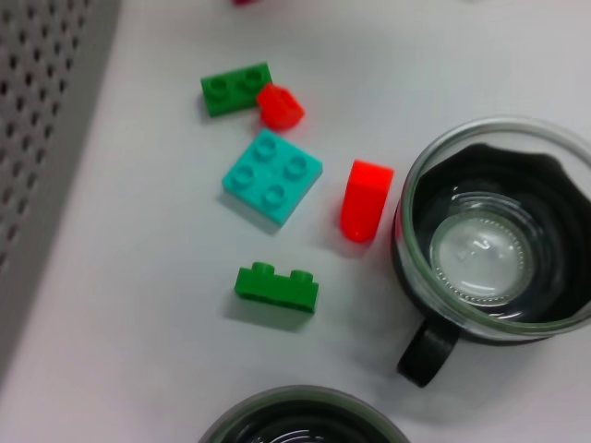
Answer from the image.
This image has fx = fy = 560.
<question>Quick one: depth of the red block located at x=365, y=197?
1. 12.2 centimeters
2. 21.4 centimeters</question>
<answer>2</answer>
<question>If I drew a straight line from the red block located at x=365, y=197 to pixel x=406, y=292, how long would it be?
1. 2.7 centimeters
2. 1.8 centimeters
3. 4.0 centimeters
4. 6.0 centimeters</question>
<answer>3</answer>
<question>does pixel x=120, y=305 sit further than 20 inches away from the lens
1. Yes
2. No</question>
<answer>2</answer>
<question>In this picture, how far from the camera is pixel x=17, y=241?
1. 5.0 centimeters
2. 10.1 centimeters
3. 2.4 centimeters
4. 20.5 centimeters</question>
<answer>4</answer>
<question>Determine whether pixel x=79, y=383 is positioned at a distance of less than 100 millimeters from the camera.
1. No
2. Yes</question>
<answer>1</answer>
